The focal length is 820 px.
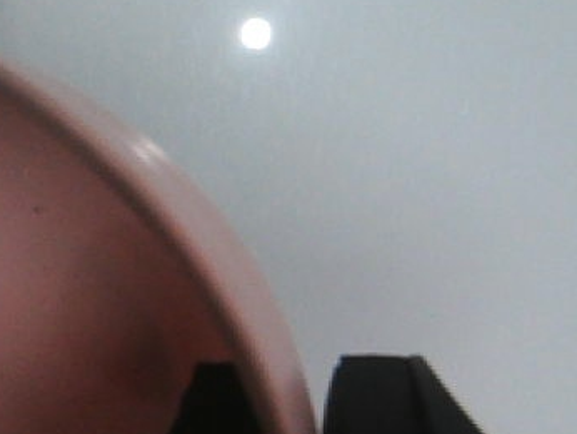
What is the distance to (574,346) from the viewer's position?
1.038ft

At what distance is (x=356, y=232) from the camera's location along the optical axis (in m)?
0.319

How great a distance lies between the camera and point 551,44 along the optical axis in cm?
35.9

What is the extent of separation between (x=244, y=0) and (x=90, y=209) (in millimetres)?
223

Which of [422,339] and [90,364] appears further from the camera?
[422,339]

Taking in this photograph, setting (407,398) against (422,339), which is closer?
(407,398)

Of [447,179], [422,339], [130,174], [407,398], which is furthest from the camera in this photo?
[447,179]

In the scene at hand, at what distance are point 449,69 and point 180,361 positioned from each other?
9.30 inches

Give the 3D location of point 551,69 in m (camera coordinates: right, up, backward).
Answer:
(0.114, 0.064, -0.355)

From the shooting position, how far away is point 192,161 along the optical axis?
318mm

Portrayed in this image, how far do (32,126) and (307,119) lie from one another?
0.207 metres

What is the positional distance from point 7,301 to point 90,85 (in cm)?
18.4

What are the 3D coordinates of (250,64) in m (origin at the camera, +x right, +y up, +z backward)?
(-0.015, 0.063, -0.335)

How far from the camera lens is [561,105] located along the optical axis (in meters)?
0.349

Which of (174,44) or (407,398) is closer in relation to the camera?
(407,398)

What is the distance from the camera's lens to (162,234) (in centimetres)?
14.0

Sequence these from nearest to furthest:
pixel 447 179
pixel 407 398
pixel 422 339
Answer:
pixel 407 398
pixel 422 339
pixel 447 179

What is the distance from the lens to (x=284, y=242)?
31.3 cm

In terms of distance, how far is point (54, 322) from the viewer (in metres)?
0.152

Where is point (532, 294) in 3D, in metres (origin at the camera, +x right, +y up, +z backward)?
(0.095, -0.030, -0.321)

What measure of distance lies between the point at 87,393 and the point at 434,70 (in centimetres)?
23.6

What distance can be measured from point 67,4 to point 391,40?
5.29 inches

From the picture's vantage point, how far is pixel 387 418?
0.339 ft
